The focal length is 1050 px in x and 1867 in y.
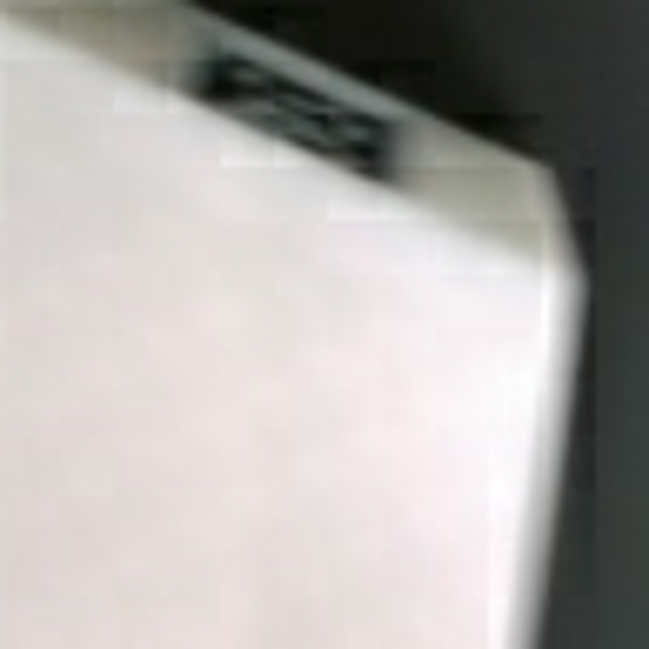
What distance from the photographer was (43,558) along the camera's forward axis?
114 millimetres

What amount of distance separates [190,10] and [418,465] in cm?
4.3

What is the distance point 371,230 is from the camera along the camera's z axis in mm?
105

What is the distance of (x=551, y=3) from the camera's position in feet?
0.418

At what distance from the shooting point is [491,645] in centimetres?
11.1

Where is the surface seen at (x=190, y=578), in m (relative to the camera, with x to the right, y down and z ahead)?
(-0.014, 0.015, 0.113)

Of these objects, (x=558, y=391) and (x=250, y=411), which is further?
(x=558, y=391)

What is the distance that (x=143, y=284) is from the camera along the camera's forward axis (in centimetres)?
10.9

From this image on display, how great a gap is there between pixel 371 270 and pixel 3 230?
3.6cm

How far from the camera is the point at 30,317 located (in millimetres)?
110

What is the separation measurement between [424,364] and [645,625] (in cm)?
5.0

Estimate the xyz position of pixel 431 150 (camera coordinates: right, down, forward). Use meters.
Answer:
(0.012, -0.011, 0.118)

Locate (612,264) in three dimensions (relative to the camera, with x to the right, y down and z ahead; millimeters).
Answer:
(37, -4, 132)

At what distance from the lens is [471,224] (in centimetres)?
10.6

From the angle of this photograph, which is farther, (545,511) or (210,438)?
(545,511)

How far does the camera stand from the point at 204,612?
113mm

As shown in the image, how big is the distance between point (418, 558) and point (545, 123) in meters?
0.039

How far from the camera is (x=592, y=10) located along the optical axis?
0.127 m

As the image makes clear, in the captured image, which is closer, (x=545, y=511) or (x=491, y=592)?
(x=491, y=592)
